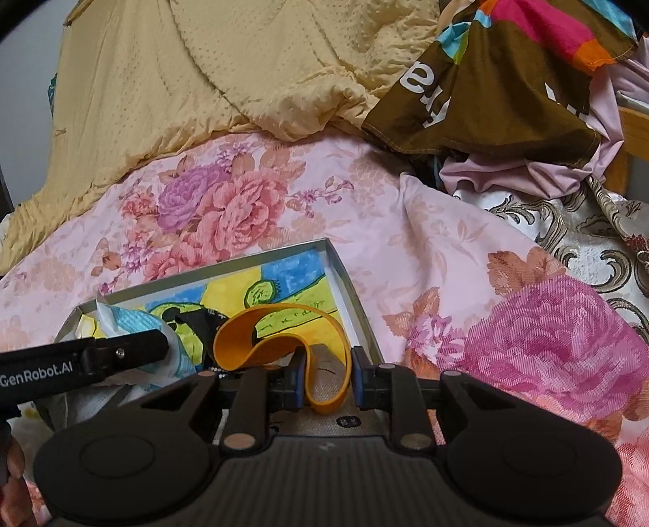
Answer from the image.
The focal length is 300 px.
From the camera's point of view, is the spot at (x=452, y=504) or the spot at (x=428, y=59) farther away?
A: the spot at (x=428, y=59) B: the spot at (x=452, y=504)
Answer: A
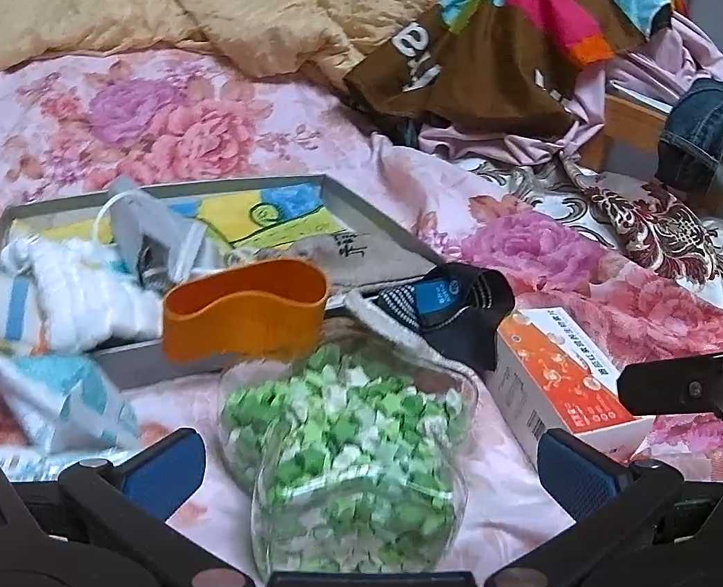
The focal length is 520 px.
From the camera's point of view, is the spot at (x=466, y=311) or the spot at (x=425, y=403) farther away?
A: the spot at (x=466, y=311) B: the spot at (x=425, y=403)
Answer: A
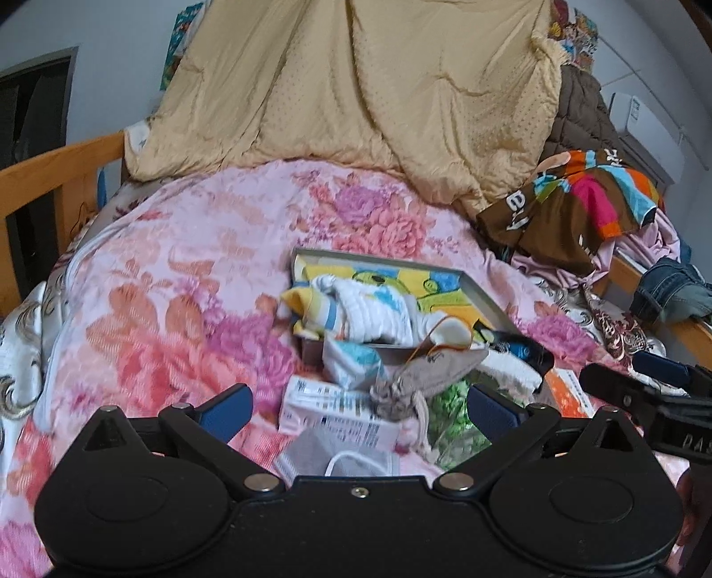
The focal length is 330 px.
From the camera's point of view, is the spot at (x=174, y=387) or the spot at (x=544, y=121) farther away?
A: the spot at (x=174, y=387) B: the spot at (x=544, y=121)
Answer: B
